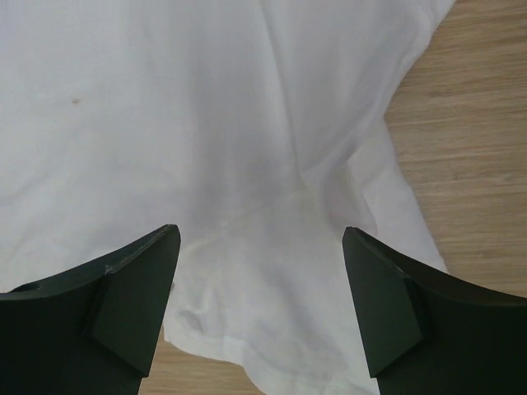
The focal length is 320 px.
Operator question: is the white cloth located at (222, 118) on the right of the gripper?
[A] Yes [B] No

[B] No

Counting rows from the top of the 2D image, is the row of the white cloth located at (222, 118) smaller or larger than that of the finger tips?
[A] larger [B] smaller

[B] smaller

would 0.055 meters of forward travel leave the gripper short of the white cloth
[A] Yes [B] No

[A] Yes

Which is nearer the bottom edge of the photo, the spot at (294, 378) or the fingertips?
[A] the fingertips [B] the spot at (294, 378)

[B] the spot at (294, 378)

